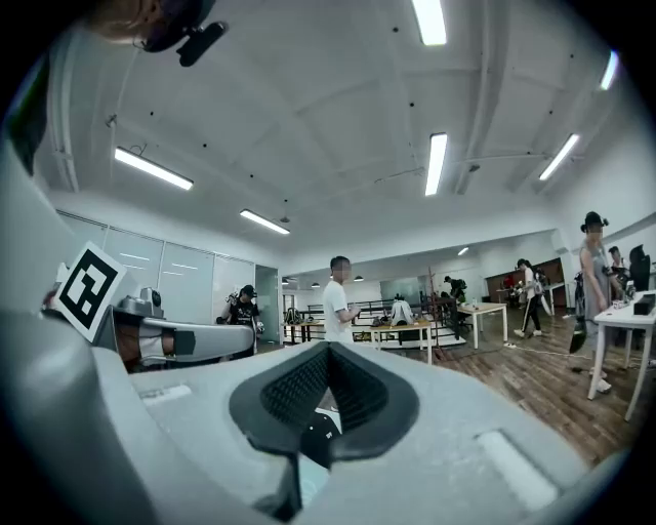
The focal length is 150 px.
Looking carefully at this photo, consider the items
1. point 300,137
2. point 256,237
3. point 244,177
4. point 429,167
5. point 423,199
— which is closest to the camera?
point 429,167

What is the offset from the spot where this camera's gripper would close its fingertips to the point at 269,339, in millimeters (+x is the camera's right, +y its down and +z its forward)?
(-1762, 2133, 3928)

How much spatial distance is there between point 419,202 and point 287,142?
3.187 metres

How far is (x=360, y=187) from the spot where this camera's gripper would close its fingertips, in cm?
262.2

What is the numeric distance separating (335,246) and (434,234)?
8.040 feet

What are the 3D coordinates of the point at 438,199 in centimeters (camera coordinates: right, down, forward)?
(261.1, -157.0, 315.6)

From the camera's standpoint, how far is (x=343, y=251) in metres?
4.005

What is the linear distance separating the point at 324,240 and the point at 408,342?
11.042ft

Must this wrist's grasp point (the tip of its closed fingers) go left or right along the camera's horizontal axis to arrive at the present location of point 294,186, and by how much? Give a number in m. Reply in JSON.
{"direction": "left", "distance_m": 0.755}

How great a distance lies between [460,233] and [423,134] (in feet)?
7.317

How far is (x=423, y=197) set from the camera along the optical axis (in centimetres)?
331.8

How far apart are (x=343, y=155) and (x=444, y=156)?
1.636 metres

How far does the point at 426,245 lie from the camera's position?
315.7 centimetres

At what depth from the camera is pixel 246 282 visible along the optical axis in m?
3.496

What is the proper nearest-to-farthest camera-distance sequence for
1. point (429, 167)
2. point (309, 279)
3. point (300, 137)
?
point (429, 167), point (300, 137), point (309, 279)

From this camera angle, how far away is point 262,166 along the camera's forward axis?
2.444 meters

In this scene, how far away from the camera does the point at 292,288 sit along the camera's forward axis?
636.5 cm

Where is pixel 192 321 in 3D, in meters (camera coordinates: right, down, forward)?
(-2.544, 1.056, 2.192)

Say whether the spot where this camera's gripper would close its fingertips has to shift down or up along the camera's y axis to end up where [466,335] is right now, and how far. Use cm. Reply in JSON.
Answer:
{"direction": "down", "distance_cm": 166.7}

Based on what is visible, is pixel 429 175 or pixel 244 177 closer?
pixel 429 175

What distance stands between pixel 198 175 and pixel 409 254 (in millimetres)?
4715

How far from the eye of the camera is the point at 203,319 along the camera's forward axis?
94.20 inches

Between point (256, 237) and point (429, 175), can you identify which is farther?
point (256, 237)

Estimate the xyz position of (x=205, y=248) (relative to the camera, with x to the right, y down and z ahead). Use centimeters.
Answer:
(-258.4, -32.0, 268.9)

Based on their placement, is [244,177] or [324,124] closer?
[324,124]

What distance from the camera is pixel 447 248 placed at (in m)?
3.010

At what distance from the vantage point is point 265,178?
273.7 cm
